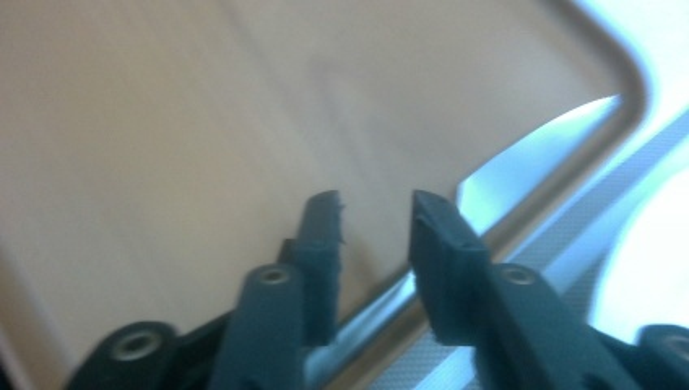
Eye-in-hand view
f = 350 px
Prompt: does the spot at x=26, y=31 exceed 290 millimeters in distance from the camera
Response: nope

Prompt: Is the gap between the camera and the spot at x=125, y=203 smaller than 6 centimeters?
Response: nope

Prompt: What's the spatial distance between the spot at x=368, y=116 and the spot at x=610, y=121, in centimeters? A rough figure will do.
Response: Roughly 11 centimeters in a straight line.

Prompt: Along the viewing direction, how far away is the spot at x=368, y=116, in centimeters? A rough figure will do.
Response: Roughly 15 centimeters.

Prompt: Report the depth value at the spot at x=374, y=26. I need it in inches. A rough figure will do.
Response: 7 inches, roughly.

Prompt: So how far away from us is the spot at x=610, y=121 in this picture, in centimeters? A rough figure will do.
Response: Close to 16 centimeters.

